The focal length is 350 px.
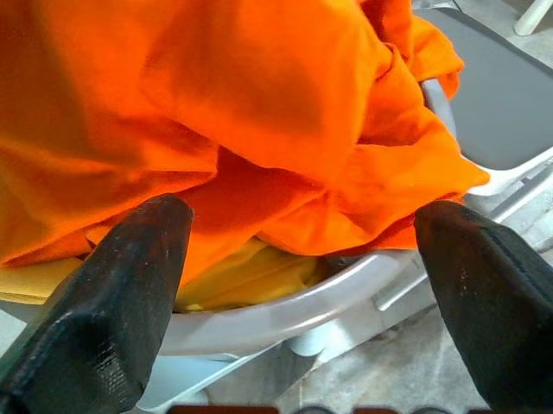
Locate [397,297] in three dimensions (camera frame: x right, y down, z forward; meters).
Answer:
(0.245, 0.189, 0.712)

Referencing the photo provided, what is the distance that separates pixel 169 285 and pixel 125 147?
0.191ft

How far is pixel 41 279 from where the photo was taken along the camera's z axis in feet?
0.426

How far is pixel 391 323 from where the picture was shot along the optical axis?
0.739 metres

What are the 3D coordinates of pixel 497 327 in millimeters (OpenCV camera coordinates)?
(43, 24, 68)

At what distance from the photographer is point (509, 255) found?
68 millimetres

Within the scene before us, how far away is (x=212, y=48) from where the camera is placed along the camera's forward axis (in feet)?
0.336

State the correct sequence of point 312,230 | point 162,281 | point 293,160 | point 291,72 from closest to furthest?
point 162,281 < point 291,72 < point 293,160 < point 312,230

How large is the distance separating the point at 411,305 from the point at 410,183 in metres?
0.698

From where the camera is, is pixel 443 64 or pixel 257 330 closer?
pixel 257 330

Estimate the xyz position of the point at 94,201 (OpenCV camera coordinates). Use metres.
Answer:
(-0.065, -0.001, 0.126)

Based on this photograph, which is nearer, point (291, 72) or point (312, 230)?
point (291, 72)

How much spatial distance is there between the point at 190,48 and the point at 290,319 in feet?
0.339

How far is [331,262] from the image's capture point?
16.8 cm

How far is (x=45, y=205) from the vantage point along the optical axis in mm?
125

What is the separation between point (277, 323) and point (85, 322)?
93mm

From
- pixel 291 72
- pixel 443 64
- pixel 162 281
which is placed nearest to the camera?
pixel 162 281

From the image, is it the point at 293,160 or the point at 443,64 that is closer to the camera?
the point at 293,160

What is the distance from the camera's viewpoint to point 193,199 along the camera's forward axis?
14.5 centimetres

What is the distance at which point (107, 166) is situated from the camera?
0.124 m

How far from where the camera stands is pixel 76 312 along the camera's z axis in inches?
2.19

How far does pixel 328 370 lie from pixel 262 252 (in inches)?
24.04

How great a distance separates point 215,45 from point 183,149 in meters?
0.041
